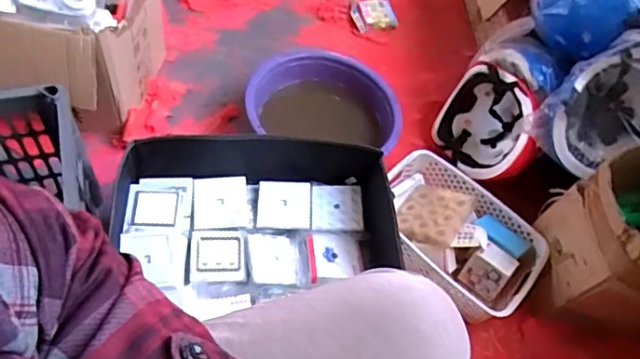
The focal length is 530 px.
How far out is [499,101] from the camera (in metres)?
1.052

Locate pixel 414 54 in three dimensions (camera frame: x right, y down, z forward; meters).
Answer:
(0.232, -0.308, 1.324)

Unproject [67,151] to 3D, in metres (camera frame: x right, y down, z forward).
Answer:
(-0.369, -0.041, 0.774)

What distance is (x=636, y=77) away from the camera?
0.971 meters

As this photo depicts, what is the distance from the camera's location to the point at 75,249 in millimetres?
303

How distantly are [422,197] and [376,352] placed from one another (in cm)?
62.0

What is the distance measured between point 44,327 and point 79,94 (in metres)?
0.684

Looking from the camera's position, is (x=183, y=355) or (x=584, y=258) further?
(x=584, y=258)

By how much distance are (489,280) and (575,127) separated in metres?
0.322

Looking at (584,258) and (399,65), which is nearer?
(584,258)

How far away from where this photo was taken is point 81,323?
29.6 cm

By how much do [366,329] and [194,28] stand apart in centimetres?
103.0

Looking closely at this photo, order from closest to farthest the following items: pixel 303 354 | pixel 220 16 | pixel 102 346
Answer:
pixel 102 346
pixel 303 354
pixel 220 16

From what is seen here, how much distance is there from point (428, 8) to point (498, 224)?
71.4 cm

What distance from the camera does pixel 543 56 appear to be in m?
0.985

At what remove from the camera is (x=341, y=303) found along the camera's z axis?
16.11 inches

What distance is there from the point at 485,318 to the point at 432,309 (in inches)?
20.24

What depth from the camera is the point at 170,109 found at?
3.557ft

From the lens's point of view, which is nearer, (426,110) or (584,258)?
(584,258)

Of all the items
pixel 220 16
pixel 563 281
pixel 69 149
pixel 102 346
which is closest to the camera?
pixel 102 346

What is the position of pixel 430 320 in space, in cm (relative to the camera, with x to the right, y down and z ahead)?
(8.4, 10.7, 40.1)

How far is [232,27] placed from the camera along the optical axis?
1289 millimetres

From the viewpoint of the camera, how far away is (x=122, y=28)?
89.1cm
